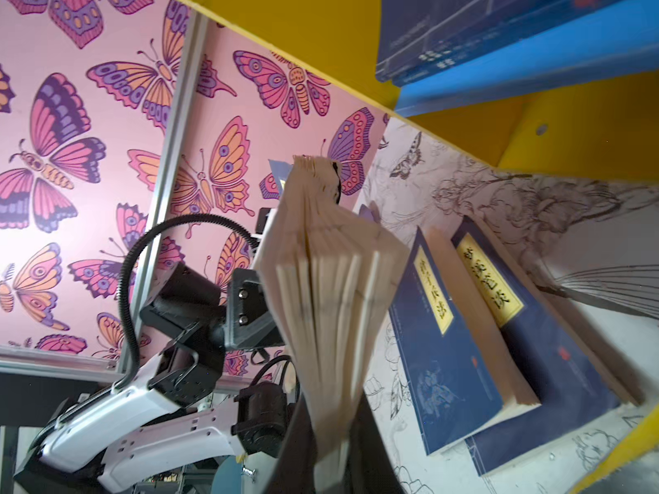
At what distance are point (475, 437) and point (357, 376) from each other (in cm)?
24.7

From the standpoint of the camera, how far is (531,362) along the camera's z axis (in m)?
0.217

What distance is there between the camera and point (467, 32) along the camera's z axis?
0.140 metres

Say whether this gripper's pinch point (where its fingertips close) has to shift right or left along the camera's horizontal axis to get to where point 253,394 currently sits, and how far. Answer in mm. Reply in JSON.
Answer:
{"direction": "left", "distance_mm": 123}

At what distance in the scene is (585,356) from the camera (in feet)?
0.607

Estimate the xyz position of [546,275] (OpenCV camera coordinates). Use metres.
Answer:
(0.182, 0.022, 0.234)

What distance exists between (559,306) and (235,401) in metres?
0.450

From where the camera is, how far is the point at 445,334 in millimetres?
275

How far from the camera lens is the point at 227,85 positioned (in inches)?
21.39

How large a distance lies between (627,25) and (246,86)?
57.9 centimetres

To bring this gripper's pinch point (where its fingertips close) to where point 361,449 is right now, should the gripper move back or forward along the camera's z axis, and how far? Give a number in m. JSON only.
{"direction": "back", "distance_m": 0.028}

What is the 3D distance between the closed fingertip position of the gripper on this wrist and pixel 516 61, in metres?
0.167

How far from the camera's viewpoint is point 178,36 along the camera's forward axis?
50.1 cm

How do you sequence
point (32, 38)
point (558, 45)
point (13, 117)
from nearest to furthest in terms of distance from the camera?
1. point (558, 45)
2. point (32, 38)
3. point (13, 117)

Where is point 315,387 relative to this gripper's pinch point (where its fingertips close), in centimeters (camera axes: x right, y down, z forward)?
(-0.3, -1.5, -2.5)

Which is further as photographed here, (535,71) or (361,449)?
(535,71)

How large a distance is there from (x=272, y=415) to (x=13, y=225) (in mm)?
626

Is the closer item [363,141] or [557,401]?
[557,401]

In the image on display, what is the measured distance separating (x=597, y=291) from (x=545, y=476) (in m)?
0.131

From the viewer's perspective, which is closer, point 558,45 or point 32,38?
point 558,45

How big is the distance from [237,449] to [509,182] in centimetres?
48.7

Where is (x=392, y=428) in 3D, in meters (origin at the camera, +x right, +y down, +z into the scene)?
(0.079, 0.212, 0.353)

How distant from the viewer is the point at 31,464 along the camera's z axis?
13.82 inches

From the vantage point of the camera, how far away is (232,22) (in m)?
0.193

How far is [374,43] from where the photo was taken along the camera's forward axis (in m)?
0.223

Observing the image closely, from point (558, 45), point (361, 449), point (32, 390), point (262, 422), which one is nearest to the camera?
point (361, 449)

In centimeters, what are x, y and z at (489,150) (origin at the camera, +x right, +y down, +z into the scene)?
(16.2, -9.3, 28.1)
